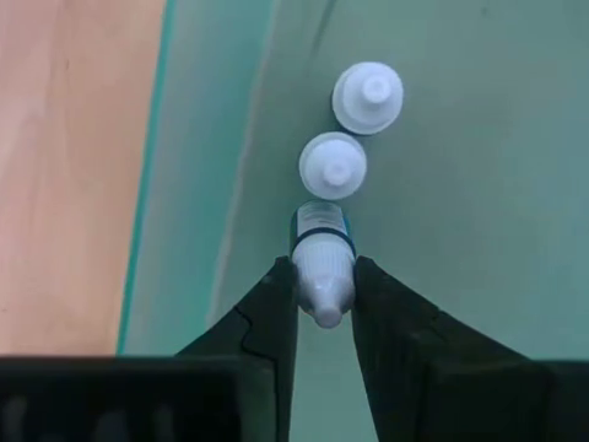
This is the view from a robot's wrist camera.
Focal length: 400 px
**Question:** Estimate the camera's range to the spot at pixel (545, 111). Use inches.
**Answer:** ~5.1 in

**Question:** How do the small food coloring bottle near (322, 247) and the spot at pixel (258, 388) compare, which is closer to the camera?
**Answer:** The spot at pixel (258, 388)

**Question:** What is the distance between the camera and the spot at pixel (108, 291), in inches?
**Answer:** ~5.9 in

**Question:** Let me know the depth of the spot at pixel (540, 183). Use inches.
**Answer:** ~5.3 in

